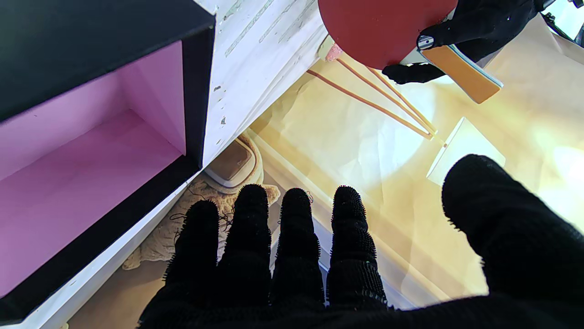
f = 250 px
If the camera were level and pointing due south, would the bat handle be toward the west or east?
West
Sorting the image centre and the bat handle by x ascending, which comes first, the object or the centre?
The centre
